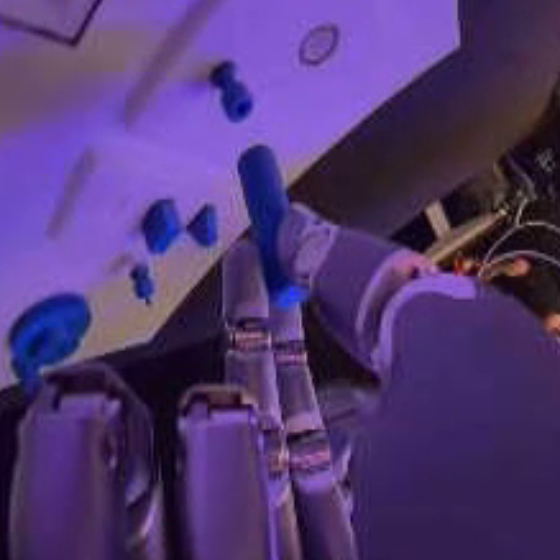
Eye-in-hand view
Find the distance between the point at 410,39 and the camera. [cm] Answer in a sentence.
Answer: The camera depth at the point at 410,39 is 20.2 cm.
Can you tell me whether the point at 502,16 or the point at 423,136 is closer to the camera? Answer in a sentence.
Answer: In the depth comparison of the point at 502,16 and the point at 423,136, the closer one is the point at 502,16.
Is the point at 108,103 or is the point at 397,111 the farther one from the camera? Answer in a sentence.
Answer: Comparing the point at 397,111 and the point at 108,103, the more distant object is the point at 397,111.
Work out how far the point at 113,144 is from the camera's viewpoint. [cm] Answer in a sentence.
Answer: The point at 113,144 lies at roughly 15.9 cm from the camera.
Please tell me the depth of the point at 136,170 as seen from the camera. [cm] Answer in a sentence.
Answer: From the lens, the point at 136,170 is about 17.9 cm away.
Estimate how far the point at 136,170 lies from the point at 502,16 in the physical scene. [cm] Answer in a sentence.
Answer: A string stretched from the point at 502,16 to the point at 136,170 would measure 26.7 cm.
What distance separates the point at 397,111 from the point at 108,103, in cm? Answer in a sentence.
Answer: From the point at 397,111 to the point at 108,103 it is 22.5 cm.
